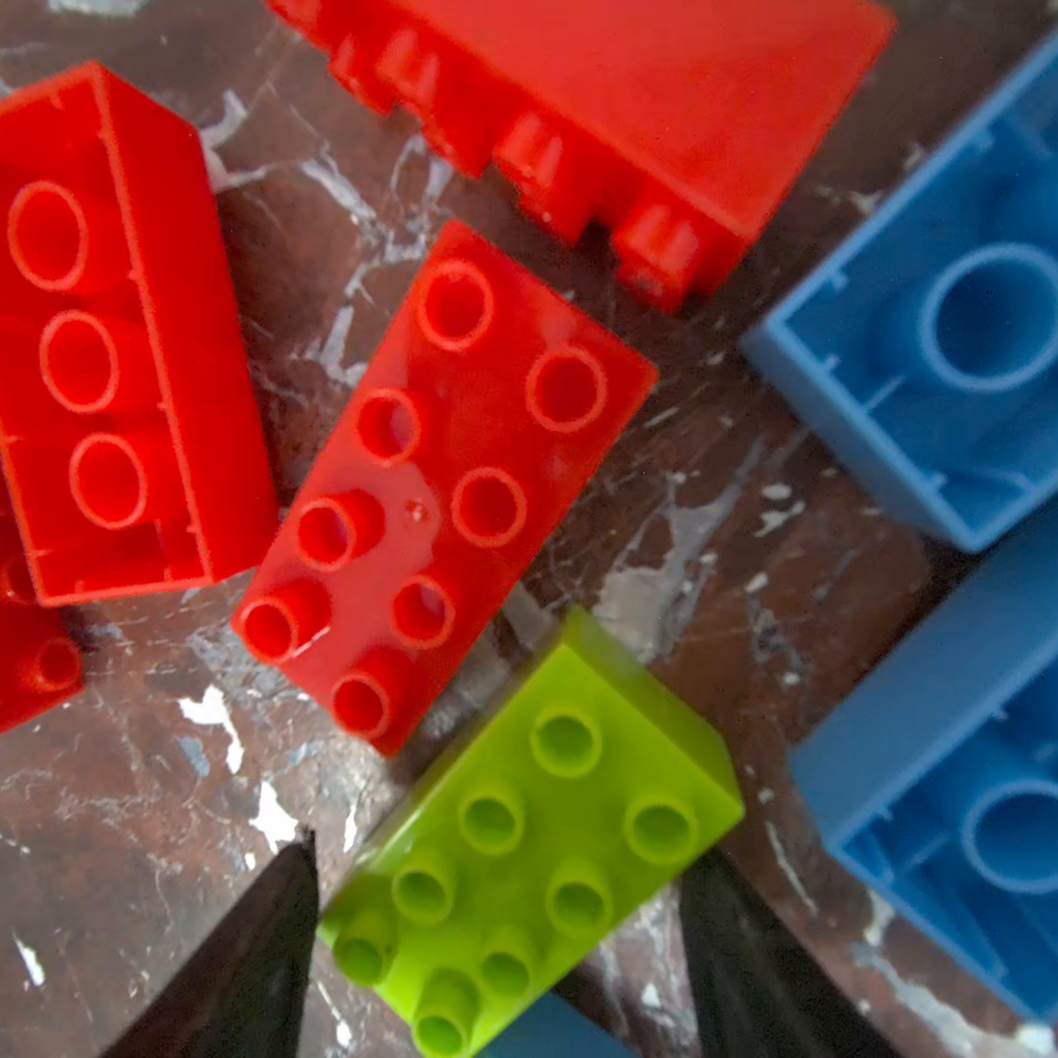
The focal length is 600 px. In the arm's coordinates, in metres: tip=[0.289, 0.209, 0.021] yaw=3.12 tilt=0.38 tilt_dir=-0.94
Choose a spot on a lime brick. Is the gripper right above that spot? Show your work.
Lime brick: at (537, 826)
Going straight down, the gripper lands at: (495, 872)
Offset right in the image ≈ 0.008 m
Offset up in the image ≈ 0.013 m
Image right, in the arm's axes = (cos(yaw), sin(yaw)) = (cos(3.12), sin(3.12)) = (-1.000, 0.022)
Image up, in the arm's axes = (-sin(yaw), cos(yaw)) = (-0.022, -1.000)
Move = offset right * image right + offset up * image up = 0.008 * (-1.000, 0.022) + 0.013 * (-0.022, -1.000) = (-0.008, -0.013) m
New position = tip + move = (0.289, 0.209) + (-0.008, -0.013) = (0.281, 0.196) m
Distance to move = sqrt((-0.008)^2 + (-0.013)^2) = 0.015 m
Lined up (within 0.02 m)? 0.015 < 0.02, so yes
